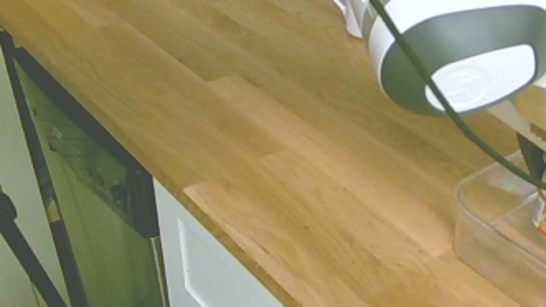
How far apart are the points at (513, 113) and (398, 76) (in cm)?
20.1
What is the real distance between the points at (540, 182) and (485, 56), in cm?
27.9
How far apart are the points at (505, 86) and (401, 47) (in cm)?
7.2
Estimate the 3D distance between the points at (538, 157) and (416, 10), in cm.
26.8
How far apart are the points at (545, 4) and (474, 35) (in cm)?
4.8
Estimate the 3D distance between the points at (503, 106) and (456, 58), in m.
0.208
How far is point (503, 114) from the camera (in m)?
0.583
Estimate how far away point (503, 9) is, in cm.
37.5
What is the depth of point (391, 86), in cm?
40.6
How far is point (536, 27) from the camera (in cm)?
37.9
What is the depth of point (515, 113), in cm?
56.3
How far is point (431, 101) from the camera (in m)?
0.405
